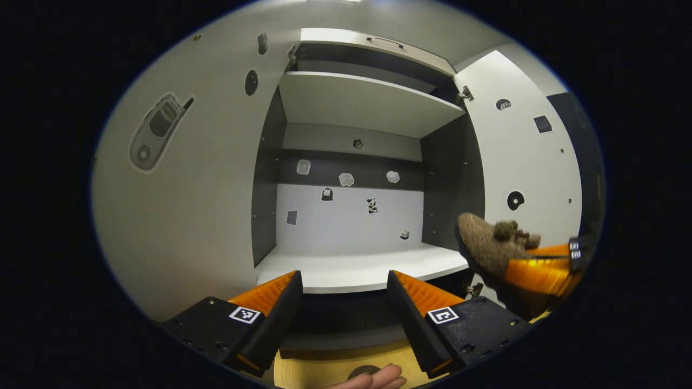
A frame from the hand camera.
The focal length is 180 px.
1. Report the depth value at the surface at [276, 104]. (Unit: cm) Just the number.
31.5
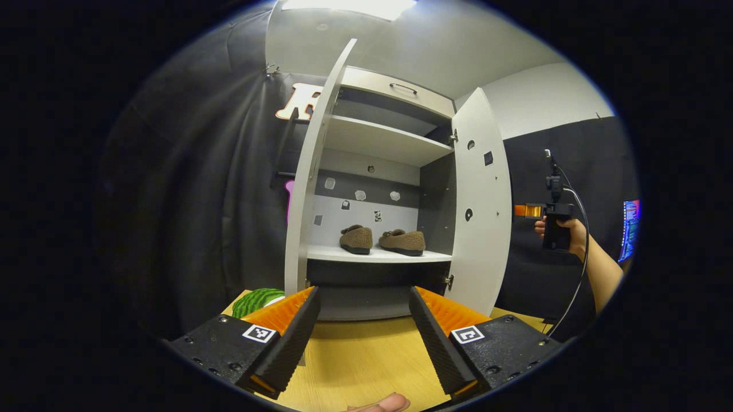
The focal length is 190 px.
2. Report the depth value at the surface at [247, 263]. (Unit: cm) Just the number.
66.1
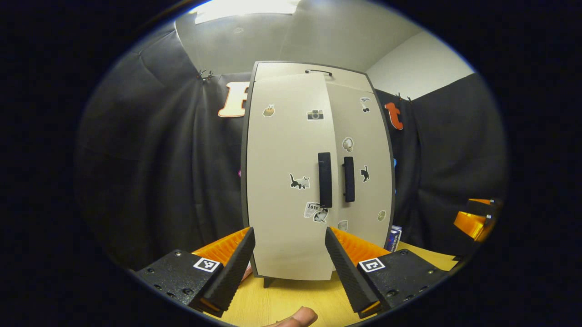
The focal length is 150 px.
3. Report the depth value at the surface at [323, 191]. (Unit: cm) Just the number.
30.7
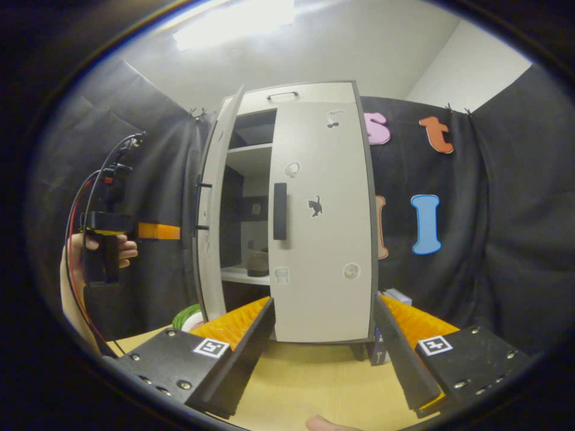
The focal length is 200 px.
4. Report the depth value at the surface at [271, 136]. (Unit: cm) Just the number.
76.6
